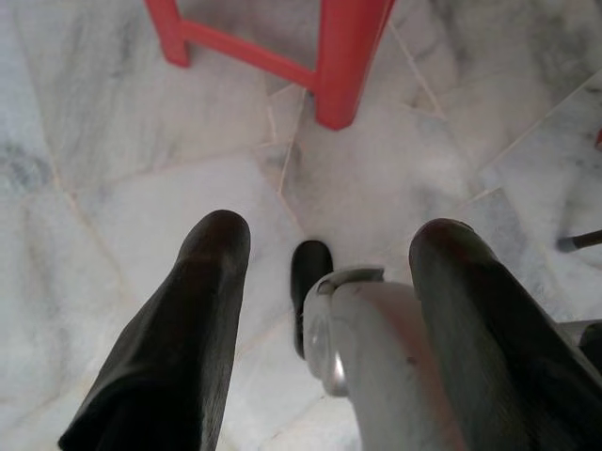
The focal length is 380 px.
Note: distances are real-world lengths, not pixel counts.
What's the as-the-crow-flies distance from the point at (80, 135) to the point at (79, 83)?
89 mm
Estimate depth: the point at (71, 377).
622 mm
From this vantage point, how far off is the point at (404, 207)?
653 mm
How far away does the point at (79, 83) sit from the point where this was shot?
635 mm
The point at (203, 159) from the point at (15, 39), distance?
372 mm
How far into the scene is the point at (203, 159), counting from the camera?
638 mm
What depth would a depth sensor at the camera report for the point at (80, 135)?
632 mm
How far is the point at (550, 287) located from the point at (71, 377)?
830 mm
